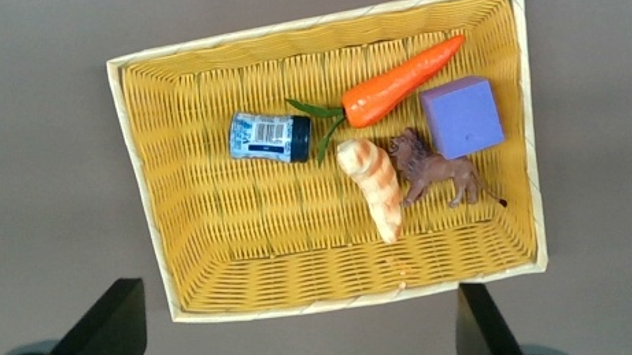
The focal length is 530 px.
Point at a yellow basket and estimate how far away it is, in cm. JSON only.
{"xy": [261, 239], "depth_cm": 58.6}
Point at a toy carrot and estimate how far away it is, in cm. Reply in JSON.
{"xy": [370, 99], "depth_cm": 52.4}
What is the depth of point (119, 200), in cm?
57.9
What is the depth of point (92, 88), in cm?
55.9
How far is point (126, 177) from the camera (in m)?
0.57
